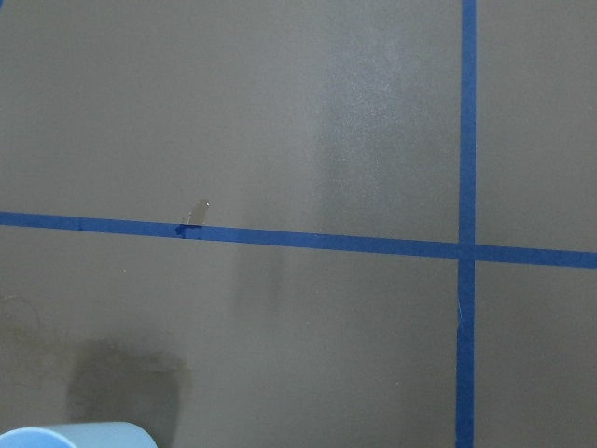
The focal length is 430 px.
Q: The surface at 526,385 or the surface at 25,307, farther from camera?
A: The surface at 25,307.
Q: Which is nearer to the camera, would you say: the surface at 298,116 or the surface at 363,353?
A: The surface at 363,353.
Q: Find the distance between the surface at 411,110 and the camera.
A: About 0.302 meters.
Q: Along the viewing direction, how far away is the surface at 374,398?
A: About 0.259 meters.
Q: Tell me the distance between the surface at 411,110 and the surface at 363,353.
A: About 0.168 meters.
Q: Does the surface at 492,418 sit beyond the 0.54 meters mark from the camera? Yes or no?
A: No.
